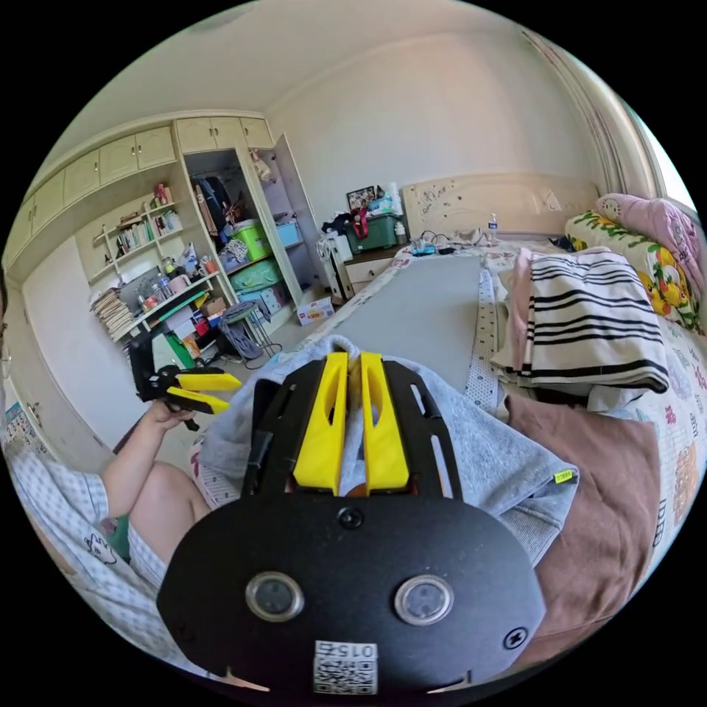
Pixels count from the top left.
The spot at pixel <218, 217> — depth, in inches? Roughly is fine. Approximately 78 inches.
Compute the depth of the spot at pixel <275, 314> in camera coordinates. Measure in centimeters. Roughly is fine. 301 centimeters.
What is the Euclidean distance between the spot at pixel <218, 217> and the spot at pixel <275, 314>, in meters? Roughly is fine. Roughly 1.65 meters in a straight line.
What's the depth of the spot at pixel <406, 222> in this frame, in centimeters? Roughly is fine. The depth is 233 centimeters.
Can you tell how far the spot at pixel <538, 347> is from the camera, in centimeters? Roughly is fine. Roughly 37 centimeters.
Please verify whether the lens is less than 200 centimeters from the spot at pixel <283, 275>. No.
